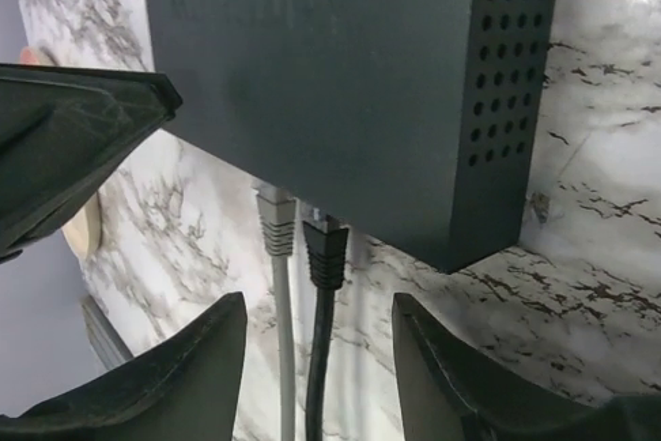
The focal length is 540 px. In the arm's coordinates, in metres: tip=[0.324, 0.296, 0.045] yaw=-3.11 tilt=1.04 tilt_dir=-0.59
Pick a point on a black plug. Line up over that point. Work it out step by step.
Black plug: pixel (324, 252)
Going straight down, the gripper lands at: (394, 278)
Error right in the picture ~ -0.012 m
Error up in the picture ~ 0.009 m
Picture right, in the arm's axes = (cos(yaw), sin(yaw)) = (cos(-3.11), sin(-3.11)) = (-1.000, -0.032)
Picture up, in the arm's axes = (-sin(yaw), cos(yaw)) = (0.032, -1.000)
Move = error right * picture right + error up * picture up = -0.012 * (-1.000, -0.032) + 0.009 * (0.032, -1.000) = (0.012, -0.009) m
New position = tip + move = (0.324, 0.296) + (0.012, -0.009) = (0.336, 0.287) m
Length of the move = sqrt(0.012**2 + (-0.009)**2) = 0.015 m
Already lined up (within 0.02 m)? 0.015 < 0.02, so yes
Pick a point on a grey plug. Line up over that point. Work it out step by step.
Grey plug: pixel (276, 221)
Going straight down, the gripper lands at: (394, 278)
Error right in the picture ~ -0.040 m
Error up in the picture ~ 0.011 m
Picture right, in the arm's axes = (cos(yaw), sin(yaw)) = (cos(-3.11), sin(-3.11)) = (-1.000, -0.032)
Picture up, in the arm's axes = (-sin(yaw), cos(yaw)) = (0.032, -1.000)
Move = error right * picture right + error up * picture up = -0.040 * (-1.000, -0.032) + 0.011 * (0.032, -1.000) = (0.040, -0.010) m
New position = tip + move = (0.324, 0.296) + (0.040, -0.010) = (0.364, 0.286) m
Length of the move = sqrt(0.040**2 + (-0.010)**2) = 0.041 m
Already lined up (within 0.02 m)? 0.041 >= 0.02, so no
